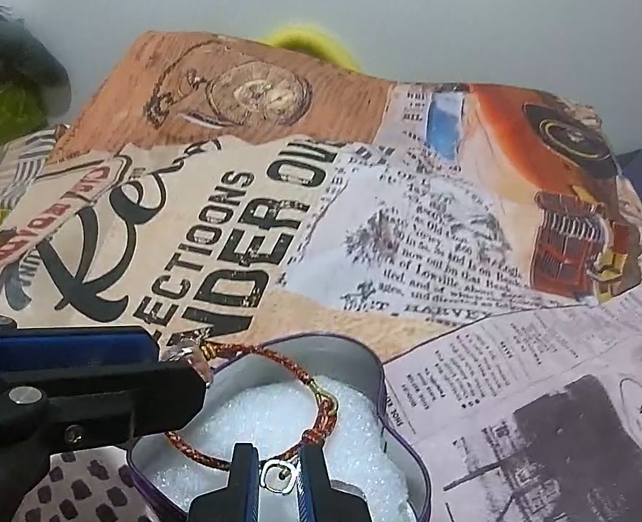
What's the depth of the point at [184, 282] in this frame?
24.9 cm
Can you tell how far the point at [325, 214] is from the camera?
28.4 cm
What distance is there between the point at [325, 214] and the point at [184, 282]?
9.8 cm
